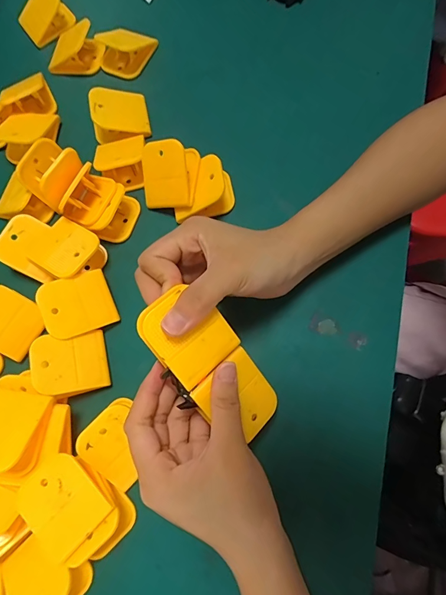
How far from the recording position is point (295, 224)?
0.826 feet

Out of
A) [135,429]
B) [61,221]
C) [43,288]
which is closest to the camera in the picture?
[135,429]

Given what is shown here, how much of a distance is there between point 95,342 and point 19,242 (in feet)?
0.364

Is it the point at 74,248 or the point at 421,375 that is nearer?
the point at 74,248

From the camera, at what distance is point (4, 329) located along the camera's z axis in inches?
11.46

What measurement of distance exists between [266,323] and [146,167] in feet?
0.572

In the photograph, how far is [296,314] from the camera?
0.295 metres

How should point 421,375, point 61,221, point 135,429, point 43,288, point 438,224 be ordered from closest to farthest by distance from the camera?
point 135,429, point 43,288, point 61,221, point 421,375, point 438,224

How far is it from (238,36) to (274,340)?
1.334ft

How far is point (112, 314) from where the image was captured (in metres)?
0.301

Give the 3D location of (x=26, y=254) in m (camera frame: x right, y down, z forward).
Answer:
(-0.168, -0.037, 0.302)

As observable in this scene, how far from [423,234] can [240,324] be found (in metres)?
0.461

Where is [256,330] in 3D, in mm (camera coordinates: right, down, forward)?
(28, 28, 293)

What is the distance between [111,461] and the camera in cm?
25.9

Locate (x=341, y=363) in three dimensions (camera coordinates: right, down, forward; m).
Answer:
(0.095, 0.053, 0.283)

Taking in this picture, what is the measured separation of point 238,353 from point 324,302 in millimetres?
98

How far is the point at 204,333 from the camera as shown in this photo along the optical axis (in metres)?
0.225

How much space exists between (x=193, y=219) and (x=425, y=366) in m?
0.344

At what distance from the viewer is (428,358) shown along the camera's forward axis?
0.415 m

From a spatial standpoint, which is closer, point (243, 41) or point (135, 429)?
point (135, 429)

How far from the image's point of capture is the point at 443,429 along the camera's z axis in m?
0.291

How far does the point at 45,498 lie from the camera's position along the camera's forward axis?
24.0 centimetres

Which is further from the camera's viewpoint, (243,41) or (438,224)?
(438,224)
